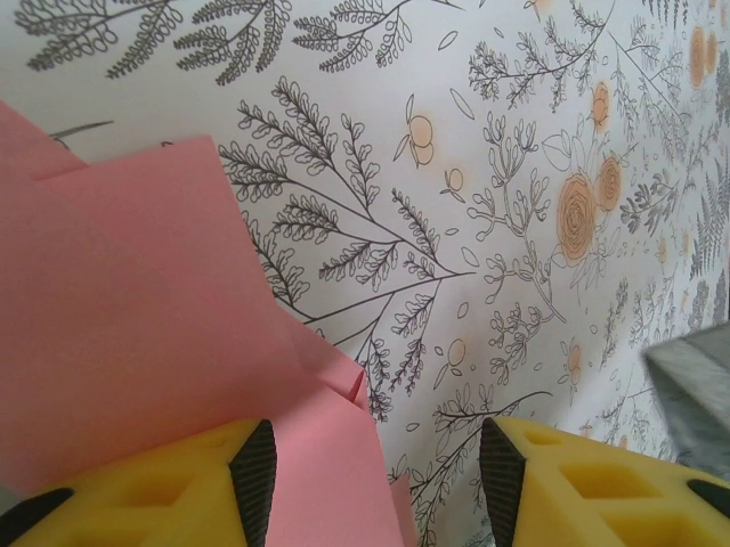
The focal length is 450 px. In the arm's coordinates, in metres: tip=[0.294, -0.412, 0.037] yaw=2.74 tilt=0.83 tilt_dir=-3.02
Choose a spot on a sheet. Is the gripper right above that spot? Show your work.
Sheet: pixel (480, 187)
Where the gripper would land: (322, 412)
Gap right in the image ≈ 0.065 m
Gap up in the image ≈ 0.058 m
Image right, in the arm's axes = (cos(yaw), sin(yaw)) = (cos(2.74), sin(2.74)) = (-0.920, 0.391)
Image up, in the arm's axes = (-sin(yaw), cos(yaw)) = (-0.391, -0.920)
Move = gap right × image right + gap up × image up = 0.065 × (-0.920, 0.391) + 0.058 × (-0.391, -0.920) = (-0.082, -0.028) m
Target = tip + move = (0.294, -0.412) + (-0.082, -0.028) = (0.212, -0.440) m
Distance to move = √((-0.082)² + (-0.028)²) = 0.087 m
Lined up (within 0.02 m)? 0.087 ≥ 0.02, so no
